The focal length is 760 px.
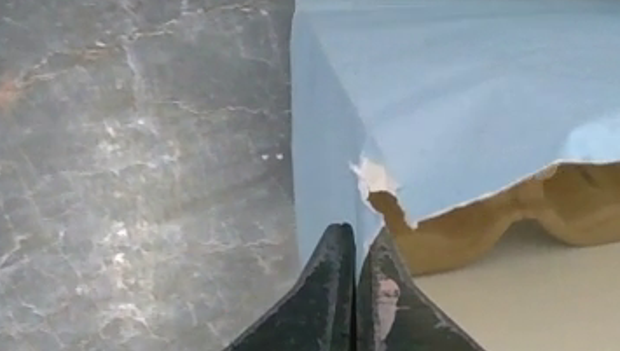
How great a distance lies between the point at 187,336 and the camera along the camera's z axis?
1.320 feet

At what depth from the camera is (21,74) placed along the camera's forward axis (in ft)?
1.215

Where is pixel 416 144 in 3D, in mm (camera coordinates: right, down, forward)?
(18, -5, 129)

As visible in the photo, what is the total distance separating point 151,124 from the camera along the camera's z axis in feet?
1.244

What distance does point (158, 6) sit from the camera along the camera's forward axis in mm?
368

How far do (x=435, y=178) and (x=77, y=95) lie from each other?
28.8 centimetres

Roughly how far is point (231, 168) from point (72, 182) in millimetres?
78

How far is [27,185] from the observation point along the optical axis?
0.381 meters

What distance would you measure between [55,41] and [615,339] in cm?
28.3

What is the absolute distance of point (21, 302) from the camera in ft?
1.289

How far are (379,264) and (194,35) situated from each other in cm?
27.4

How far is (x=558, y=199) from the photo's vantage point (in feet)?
1.116

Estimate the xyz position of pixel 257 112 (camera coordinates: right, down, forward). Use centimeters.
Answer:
(-2.5, -3.2, 38.2)

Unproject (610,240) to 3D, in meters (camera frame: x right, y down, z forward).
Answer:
(0.141, 0.030, 0.345)

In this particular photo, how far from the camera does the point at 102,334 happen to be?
39.9 cm

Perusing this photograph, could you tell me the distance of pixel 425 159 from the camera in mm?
125
